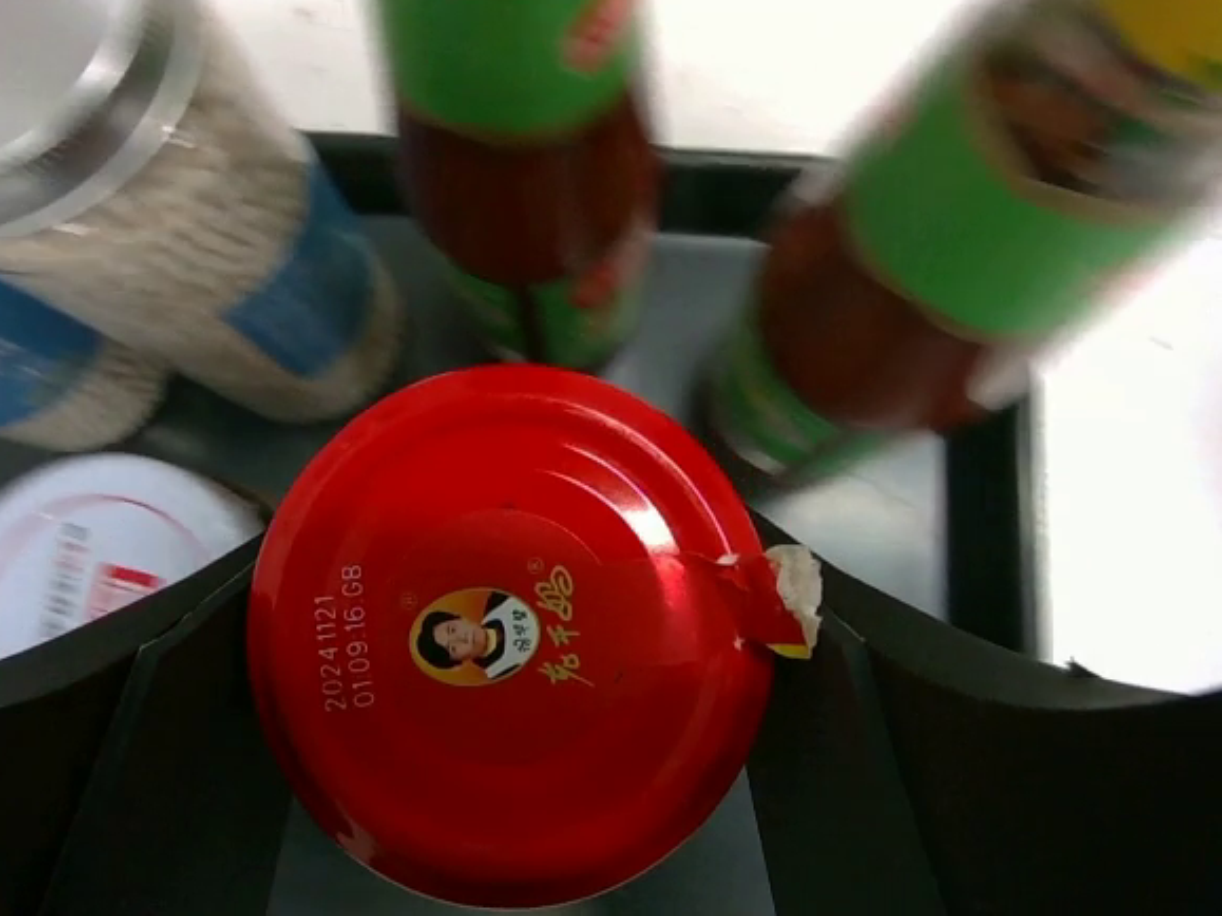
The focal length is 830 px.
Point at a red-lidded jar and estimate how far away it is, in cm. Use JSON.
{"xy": [511, 703], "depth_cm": 9.0}
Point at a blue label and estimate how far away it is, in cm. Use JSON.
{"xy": [309, 313], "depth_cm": 18.1}
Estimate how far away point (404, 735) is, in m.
0.089
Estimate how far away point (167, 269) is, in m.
0.139
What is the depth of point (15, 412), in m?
0.205
